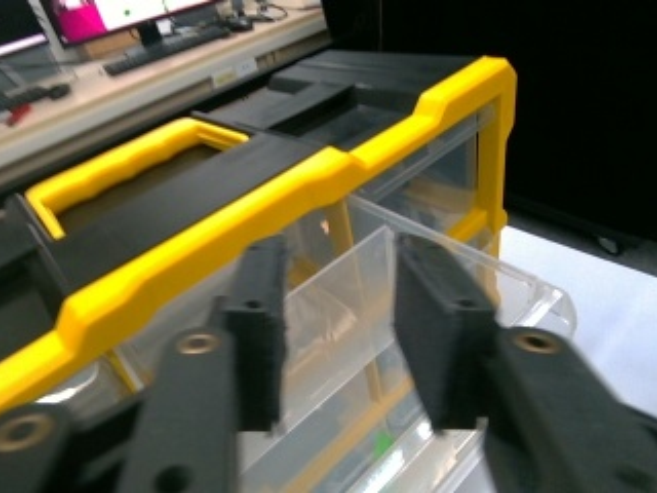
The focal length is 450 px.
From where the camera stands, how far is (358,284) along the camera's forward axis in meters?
0.191

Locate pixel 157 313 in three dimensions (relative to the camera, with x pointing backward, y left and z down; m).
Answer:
(-0.174, 0.069, 0.027)

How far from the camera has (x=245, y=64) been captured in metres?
1.323

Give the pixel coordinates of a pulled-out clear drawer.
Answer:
[339, 309]

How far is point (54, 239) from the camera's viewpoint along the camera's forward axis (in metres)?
0.186

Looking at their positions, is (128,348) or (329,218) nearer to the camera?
(128,348)

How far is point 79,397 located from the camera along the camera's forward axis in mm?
148

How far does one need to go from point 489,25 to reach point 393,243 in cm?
109.5

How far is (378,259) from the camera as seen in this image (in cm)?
19.4

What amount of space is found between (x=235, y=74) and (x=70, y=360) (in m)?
1.313

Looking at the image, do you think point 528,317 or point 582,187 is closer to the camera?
point 528,317

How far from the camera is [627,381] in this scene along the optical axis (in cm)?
42.8

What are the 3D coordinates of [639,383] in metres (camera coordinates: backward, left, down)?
(-0.425, -0.283, 0.125)

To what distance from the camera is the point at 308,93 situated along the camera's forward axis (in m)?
0.271

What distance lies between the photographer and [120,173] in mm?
252

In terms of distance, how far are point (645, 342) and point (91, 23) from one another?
164.4cm

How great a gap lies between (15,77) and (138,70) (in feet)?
1.903

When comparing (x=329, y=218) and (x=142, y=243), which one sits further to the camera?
(x=329, y=218)
